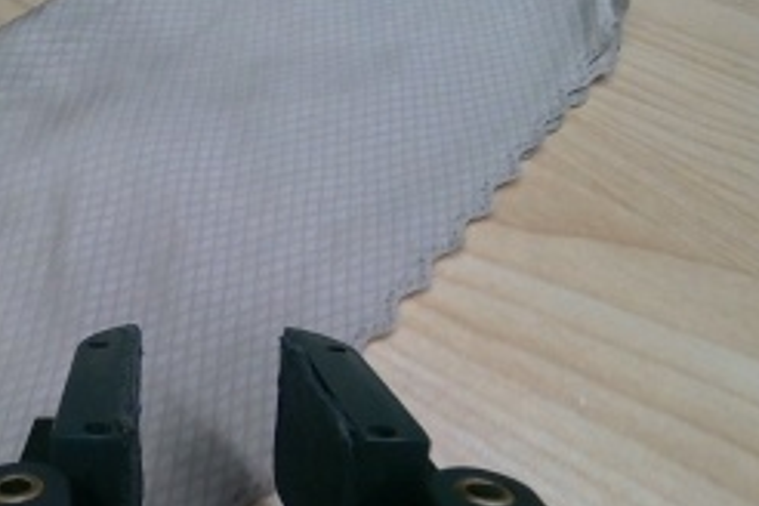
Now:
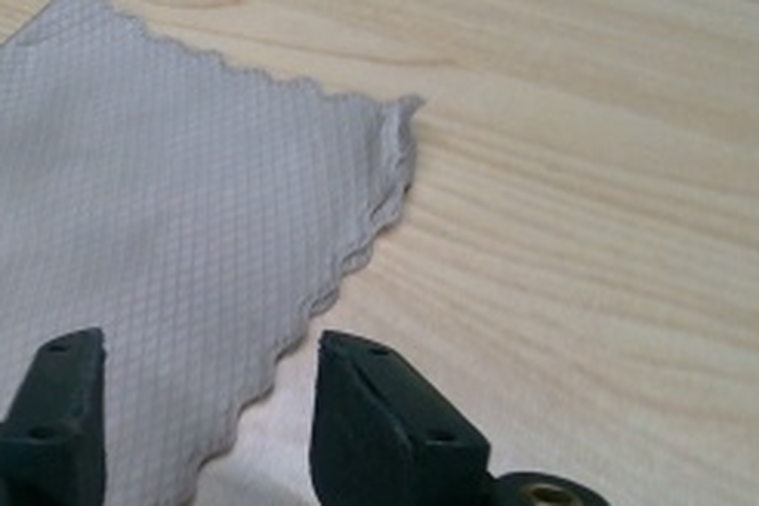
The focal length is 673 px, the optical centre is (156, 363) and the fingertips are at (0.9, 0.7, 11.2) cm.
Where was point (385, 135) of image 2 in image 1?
[601, 3]
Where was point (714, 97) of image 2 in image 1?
out of view
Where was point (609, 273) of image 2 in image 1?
out of view
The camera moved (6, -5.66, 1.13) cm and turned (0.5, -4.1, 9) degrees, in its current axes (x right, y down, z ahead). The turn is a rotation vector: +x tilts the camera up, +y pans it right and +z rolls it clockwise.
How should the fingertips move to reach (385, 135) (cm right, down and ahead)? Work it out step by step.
Same point in image 1: (601, 3)
Lens distortion: small
Without the rotation = (601, 3) rotated by (-0.5, 4.1, -9) degrees = (605, -79)
Disparity in x = 605 - 385 = 220 px
Pixels from centre = 605 - 156 = 449 px
Depth = (focal length * move right - pixels from centre * move ahead) / disparity = (673 * 6 - 449 * 1.13) / 220 = (4038 - 507.37) / 220 = 3530.63 / 220 = 16.0 cm
Right of the camera = (x - centre x) * depth / focal length = (385 - 156) * 16.0 / 673 = 5.4 cm
Down from the camera = (y - centre y) * depth / focal length = (135 - 363) * 16.0 / 673 = -5.4 cm
Offset = (right, down, depth) - fingertips = (5.4, -5.4, 16.0) - (0.9, 0.7, 11.2) = (4.5, -6.1, 4.8) cm
Between the fingers? no
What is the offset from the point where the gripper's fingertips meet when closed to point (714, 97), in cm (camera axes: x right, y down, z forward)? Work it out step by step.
Same point in image 1: out of view, so can't triangulate
Estimated depth ~ 16.0 cm
Right of the camera ~ 13.4 cm
Down from the camera ~ -6.4 cm
Offset = (right, down, depth) - fingertips = (13.4, -6.4, 16.0) - (0.9, 0.7, 11.2) = (12.5, -7.1, 4.8) cm
Between the fingers? no
